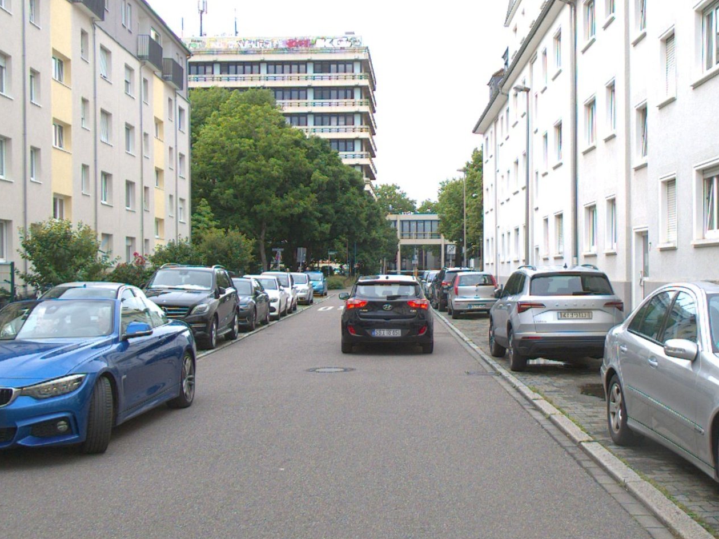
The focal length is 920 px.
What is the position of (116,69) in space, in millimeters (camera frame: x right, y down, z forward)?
(-11704, -9172, 45046)

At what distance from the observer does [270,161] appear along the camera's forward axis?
2925 inches

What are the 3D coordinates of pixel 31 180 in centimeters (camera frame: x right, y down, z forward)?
(-1199, -309, 3434)

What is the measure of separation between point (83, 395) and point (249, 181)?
66760 mm

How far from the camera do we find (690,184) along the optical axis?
1887cm

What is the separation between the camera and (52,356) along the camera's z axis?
321 inches

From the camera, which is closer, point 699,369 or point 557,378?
point 699,369

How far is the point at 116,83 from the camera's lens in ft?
148

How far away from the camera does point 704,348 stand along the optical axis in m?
6.31

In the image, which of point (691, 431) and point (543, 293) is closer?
point (691, 431)

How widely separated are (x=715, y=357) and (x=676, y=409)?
0.65 meters

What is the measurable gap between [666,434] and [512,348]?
7455mm

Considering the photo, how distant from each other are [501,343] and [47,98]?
25.2 metres

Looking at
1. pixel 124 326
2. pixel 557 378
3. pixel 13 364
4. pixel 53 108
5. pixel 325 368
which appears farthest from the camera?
pixel 53 108

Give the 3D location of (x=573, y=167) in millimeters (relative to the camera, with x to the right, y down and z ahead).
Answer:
(7069, -3238, 30242)

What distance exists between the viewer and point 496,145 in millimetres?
53885

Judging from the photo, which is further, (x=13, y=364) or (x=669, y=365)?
(x=13, y=364)

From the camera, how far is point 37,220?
34.9m

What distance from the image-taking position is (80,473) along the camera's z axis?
7545 mm

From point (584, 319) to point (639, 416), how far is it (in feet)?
19.8

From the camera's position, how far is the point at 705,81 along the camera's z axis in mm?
17914

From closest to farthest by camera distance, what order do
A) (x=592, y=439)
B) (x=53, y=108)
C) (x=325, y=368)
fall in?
(x=592, y=439), (x=325, y=368), (x=53, y=108)

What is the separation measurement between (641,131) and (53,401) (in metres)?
19.1
